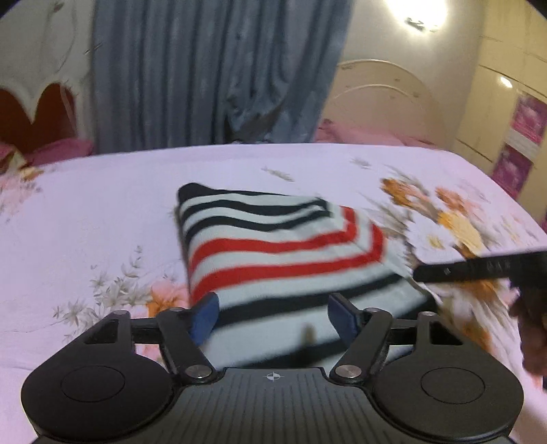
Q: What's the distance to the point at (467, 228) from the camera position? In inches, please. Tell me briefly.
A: Relative to the camera, the point at (467, 228) sits at a depth of 16.6in.
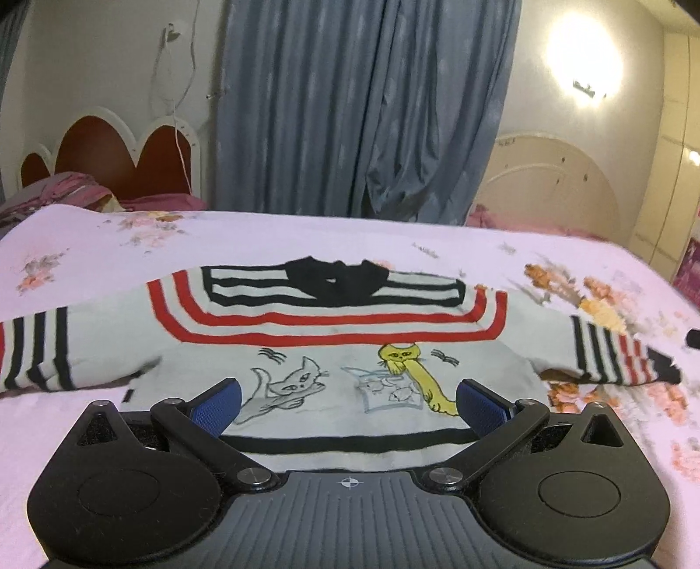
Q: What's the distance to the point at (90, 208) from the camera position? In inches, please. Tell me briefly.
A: Relative to the camera, the point at (90, 208) sits at a depth of 42.9in.
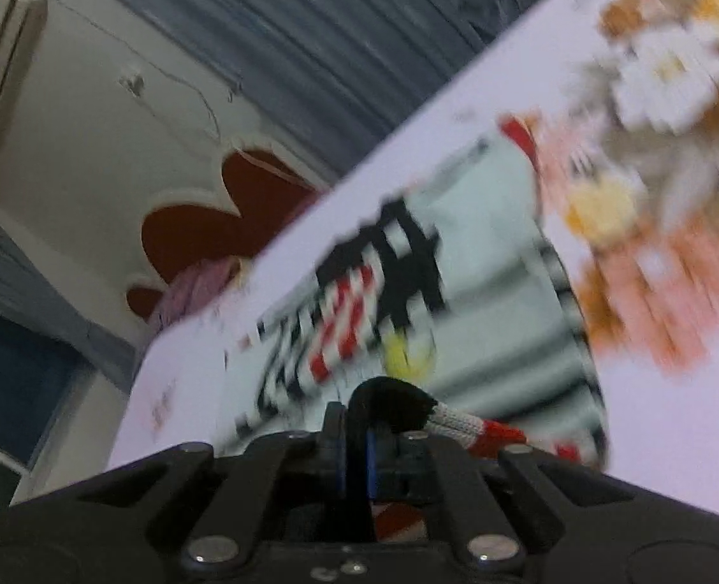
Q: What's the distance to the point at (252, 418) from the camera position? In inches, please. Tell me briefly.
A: Relative to the camera, the point at (252, 418) sits at a depth of 20.5in.
